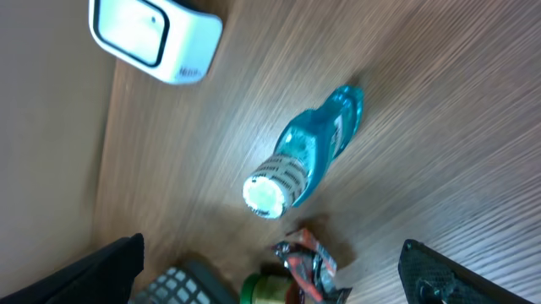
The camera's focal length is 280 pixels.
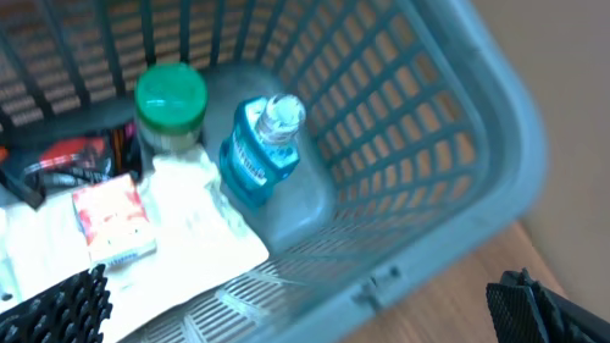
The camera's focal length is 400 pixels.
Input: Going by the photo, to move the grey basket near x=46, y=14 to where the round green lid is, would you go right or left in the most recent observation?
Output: right
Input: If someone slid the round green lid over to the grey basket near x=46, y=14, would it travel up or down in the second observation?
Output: up
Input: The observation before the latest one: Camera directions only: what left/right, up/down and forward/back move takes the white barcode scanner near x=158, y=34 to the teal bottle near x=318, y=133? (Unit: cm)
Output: 15.2 centimeters right; 11.5 centimeters down; 11.2 centimeters back
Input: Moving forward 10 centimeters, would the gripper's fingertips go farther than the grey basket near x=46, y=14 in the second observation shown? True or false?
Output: false
